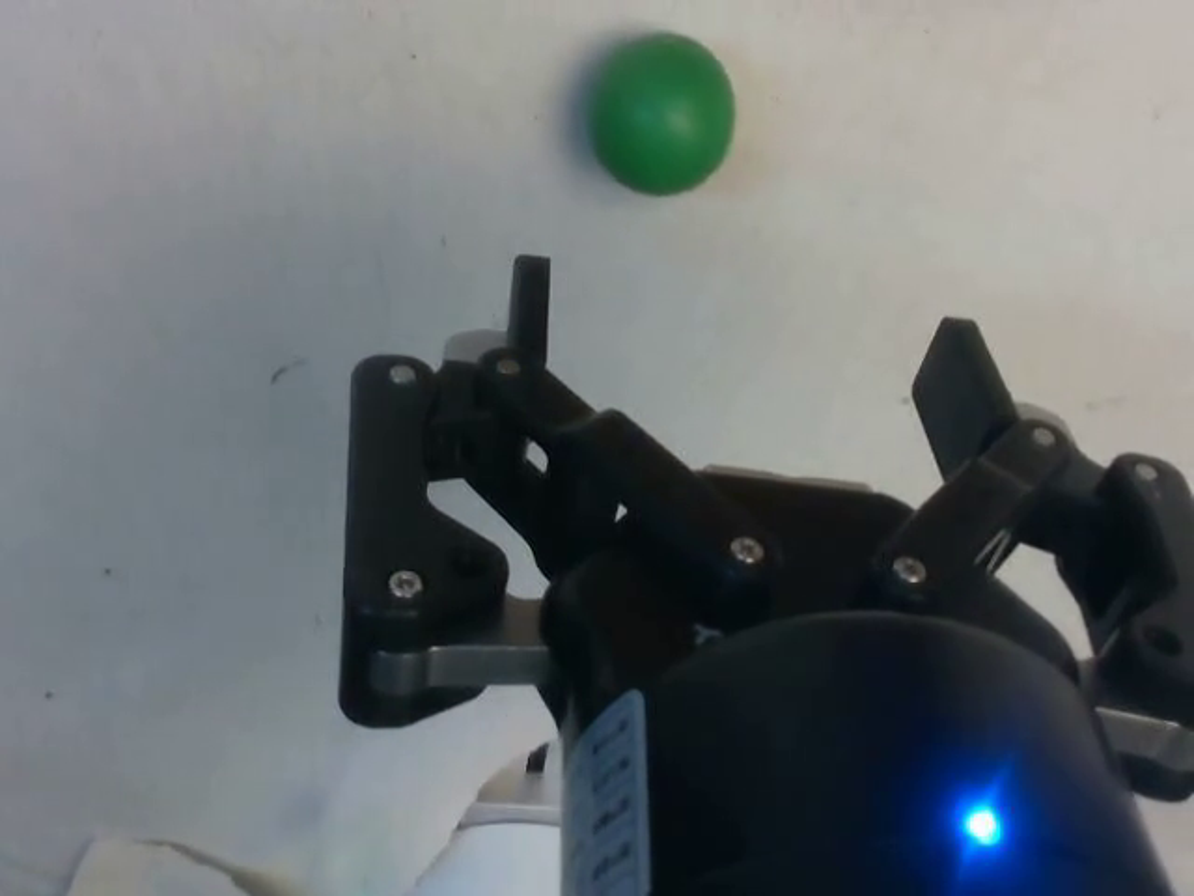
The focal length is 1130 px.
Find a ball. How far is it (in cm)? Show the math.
Location: (659, 112)
Endpoints: (602, 167), (713, 57)
Size in the image = sqrt((713 - 602)^2 + (167 - 57)^2) = 156 px
True size ≈ 4.3 cm
Distance = focal length * true size / size in the image = 1130 * 4.3 / 156 = 31.1 cm
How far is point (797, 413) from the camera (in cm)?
42.2
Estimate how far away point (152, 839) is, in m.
0.573
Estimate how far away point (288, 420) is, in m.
0.420
